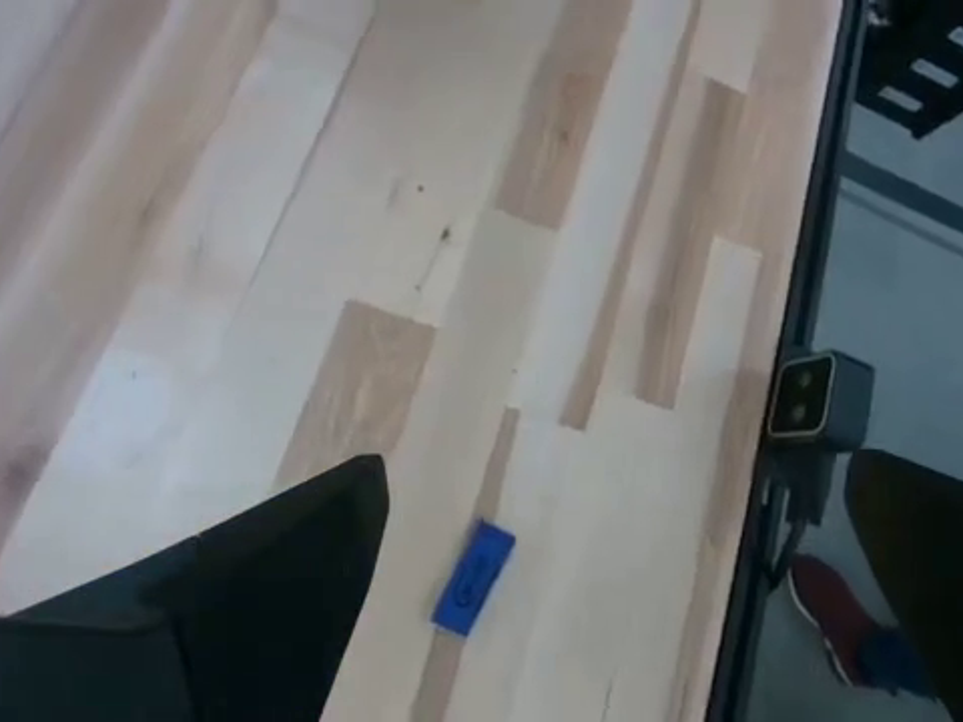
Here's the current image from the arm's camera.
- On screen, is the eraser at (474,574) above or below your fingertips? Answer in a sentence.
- In the frame, the eraser at (474,574) is below the fingertips.
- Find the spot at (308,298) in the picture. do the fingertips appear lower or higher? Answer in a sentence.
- In the picture, the fingertips appear lower than the spot at (308,298).
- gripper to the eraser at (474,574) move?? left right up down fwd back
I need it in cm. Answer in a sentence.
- You'd move 4.7 centimetres left, 13.6 centimetres down and 15.2 centimetres forward.
